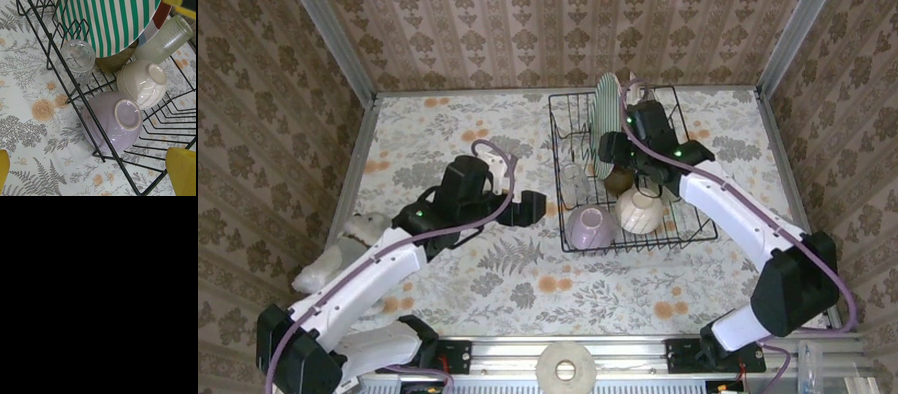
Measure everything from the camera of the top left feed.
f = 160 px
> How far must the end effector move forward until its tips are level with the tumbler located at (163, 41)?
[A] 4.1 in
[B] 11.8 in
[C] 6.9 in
[B] 11.8 in
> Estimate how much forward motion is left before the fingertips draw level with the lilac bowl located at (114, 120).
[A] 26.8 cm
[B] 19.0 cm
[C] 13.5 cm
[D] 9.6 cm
[C] 13.5 cm
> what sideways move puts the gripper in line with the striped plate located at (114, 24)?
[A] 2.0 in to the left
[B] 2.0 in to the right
[B] 2.0 in to the right
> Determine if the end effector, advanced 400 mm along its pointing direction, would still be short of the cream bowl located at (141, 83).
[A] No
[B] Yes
[A] No
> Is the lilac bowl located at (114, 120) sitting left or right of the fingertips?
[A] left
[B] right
[B] right
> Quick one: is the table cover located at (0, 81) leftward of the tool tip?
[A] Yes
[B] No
[A] Yes
